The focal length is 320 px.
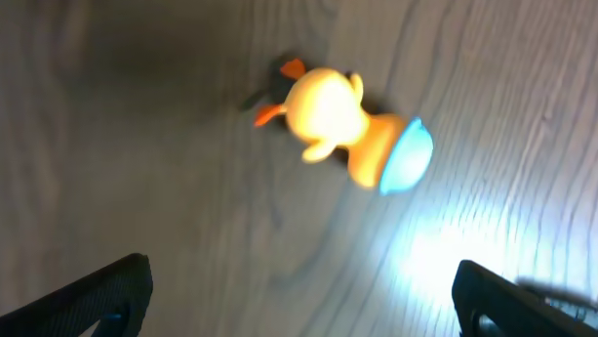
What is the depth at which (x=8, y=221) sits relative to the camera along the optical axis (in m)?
0.250

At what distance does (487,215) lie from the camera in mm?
251

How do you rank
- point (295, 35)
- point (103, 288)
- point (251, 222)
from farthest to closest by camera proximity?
point (251, 222) > point (295, 35) > point (103, 288)

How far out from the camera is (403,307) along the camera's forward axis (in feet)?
0.859

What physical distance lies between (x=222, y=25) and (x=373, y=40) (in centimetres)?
11.1

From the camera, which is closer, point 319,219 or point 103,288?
point 103,288

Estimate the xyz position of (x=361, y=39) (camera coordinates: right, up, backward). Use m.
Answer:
(0.046, 0.094, -0.232)

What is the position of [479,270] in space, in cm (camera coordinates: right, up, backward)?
(4.7, -2.6, -8.2)

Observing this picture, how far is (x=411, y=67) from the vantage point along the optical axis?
0.769 feet

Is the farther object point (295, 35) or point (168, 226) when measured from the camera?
point (168, 226)

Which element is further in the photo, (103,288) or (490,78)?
(490,78)

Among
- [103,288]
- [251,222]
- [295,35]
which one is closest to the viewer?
[103,288]

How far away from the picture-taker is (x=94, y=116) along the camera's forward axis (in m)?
0.239

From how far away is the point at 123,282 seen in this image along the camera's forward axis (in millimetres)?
85

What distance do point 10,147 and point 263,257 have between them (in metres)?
0.215

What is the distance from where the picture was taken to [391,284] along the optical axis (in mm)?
259

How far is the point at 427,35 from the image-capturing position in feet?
0.759

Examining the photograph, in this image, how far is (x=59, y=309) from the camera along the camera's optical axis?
6.7cm

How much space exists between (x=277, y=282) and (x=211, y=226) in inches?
2.79

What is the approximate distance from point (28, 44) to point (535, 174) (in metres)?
0.398

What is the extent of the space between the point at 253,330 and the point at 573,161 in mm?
289

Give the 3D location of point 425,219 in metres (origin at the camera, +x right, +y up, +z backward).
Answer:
(0.101, -0.040, -0.251)
